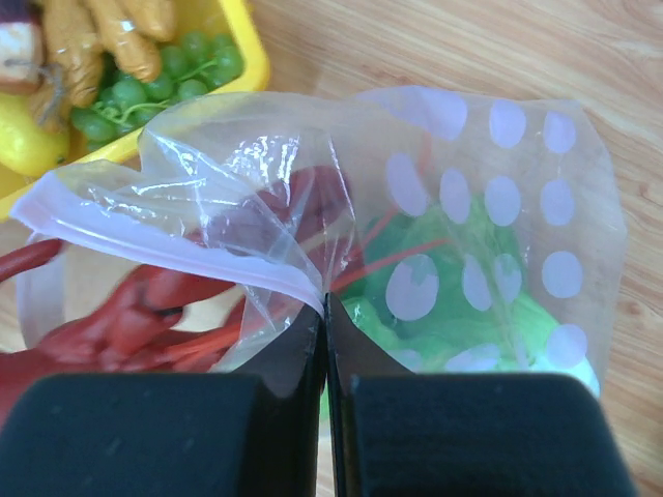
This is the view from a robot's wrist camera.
what is distance of the spot at pixel x=312, y=83 to the camera
A) 11.1 inches
B) 21.3 inches
C) 79.1 inches
D) 41.1 inches
Answer: A
Estimate how far from the lens the spot at pixel x=113, y=83 is.
A) 4.4 inches
B) 14.8 inches
C) 6.6 inches
D) 9.9 inches
Answer: D
Checking: how far is the spot at pixel x=469, y=155 from my camera right now?
A) 10.4 inches
B) 17.8 inches
Answer: A
